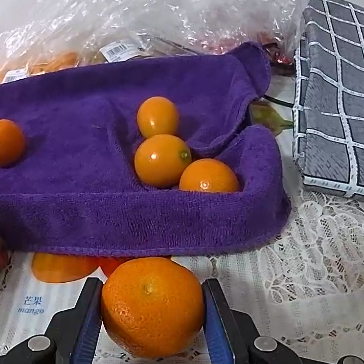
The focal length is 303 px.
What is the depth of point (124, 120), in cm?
25.2
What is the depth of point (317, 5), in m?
0.258
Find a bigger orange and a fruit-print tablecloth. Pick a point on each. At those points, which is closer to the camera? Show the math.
Bigger orange: at (152, 306), depth ≈ 9.8 cm
Fruit-print tablecloth: at (342, 293), depth ≈ 12.3 cm
Comparison: 9.8 < 12.3
Closer to the camera: bigger orange
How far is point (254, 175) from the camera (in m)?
0.141
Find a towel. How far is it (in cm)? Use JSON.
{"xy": [97, 215], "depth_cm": 14.7}
